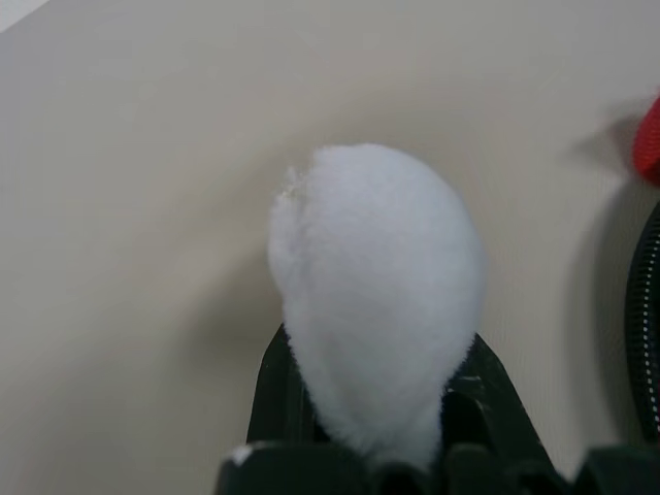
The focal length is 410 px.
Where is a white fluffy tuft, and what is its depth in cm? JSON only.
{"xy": [376, 255], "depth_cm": 5.9}
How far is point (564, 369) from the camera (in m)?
0.109
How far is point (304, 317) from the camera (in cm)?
6.2
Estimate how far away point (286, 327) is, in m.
0.066
